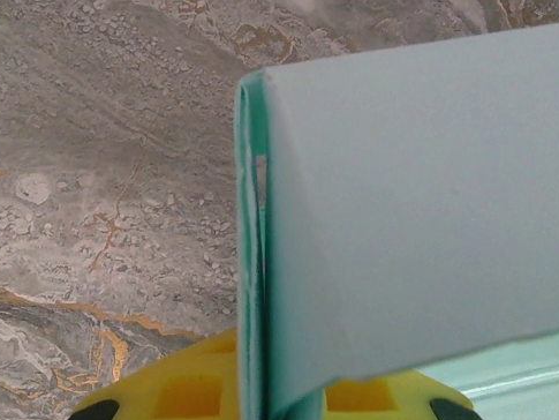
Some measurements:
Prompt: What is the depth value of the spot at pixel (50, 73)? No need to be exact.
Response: I'd estimate 14 cm.

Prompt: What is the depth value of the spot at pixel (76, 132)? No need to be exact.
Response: I'd estimate 15 cm.

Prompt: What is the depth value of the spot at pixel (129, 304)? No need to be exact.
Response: I'd estimate 16 cm.

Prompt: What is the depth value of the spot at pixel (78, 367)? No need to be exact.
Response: I'd estimate 16 cm.

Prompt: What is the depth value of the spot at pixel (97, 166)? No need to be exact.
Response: I'd estimate 15 cm.

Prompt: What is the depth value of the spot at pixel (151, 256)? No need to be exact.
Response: I'd estimate 16 cm.

